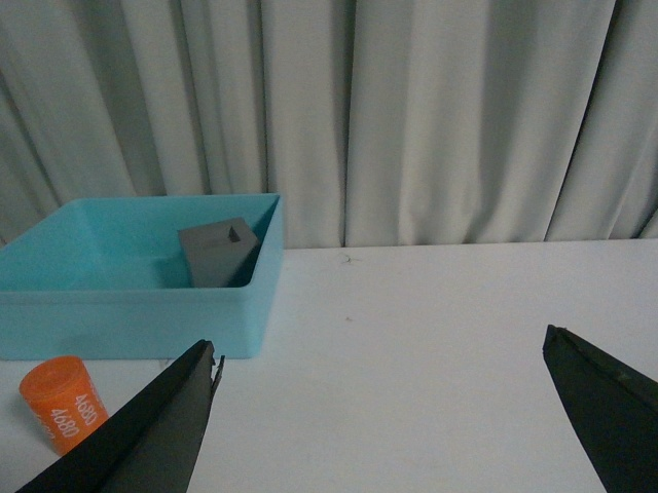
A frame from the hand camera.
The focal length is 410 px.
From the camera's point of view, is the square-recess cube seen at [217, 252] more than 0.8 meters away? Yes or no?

no

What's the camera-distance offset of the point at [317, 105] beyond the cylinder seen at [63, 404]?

Roughly 0.217 meters.

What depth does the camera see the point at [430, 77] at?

I'd estimate 0.511 meters.

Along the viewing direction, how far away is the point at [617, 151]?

0.555 meters, roughly.

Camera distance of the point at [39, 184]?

0.597 meters.

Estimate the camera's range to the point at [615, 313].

Maybe 0.506 meters.

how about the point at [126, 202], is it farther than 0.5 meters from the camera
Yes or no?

yes

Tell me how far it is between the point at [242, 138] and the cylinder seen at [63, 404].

0.371 meters or so.

